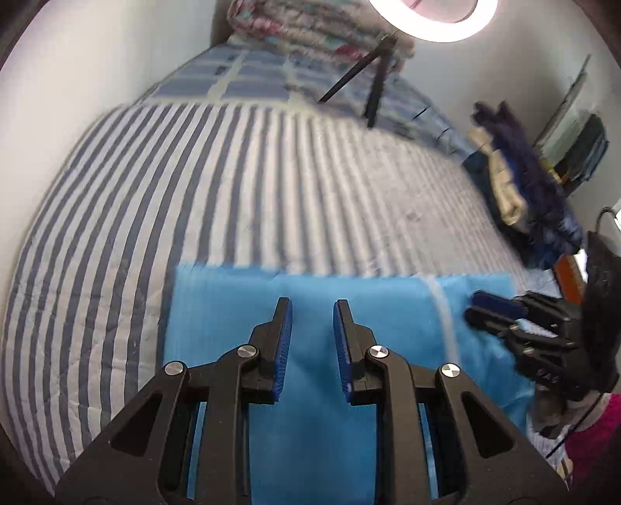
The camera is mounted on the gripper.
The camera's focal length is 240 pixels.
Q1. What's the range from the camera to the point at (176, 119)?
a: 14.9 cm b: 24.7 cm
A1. b

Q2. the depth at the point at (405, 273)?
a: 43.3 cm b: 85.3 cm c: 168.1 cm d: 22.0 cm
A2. d

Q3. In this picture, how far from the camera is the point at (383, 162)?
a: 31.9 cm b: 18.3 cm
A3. a

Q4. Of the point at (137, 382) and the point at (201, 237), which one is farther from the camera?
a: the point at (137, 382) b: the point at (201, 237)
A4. b

